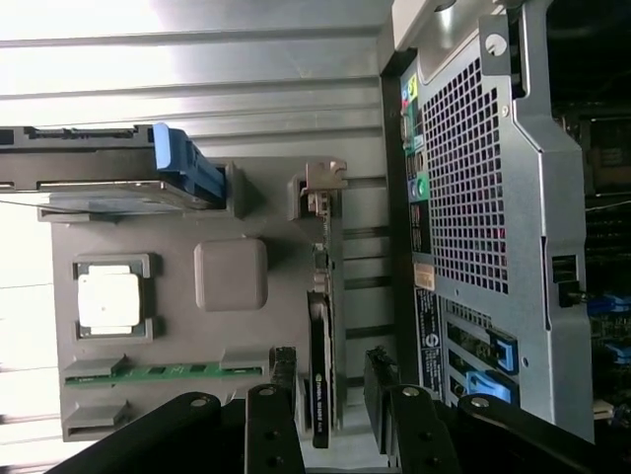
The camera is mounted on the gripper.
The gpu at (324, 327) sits 9 inches from the camera.
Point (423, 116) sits 10 inches from the camera.
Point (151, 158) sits 6 inches from the camera.
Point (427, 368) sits 12 inches from the camera.
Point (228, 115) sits 12 inches from the camera.
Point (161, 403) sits 12 inches from the camera.
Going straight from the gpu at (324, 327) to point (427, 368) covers 5 inches.
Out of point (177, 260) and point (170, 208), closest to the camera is point (170, 208).
